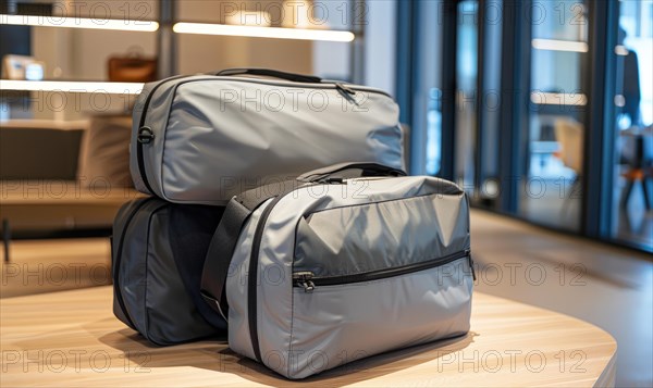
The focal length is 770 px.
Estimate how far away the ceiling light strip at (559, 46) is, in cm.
527.0
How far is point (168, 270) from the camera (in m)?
1.347
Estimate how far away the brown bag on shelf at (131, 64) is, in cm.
399.2
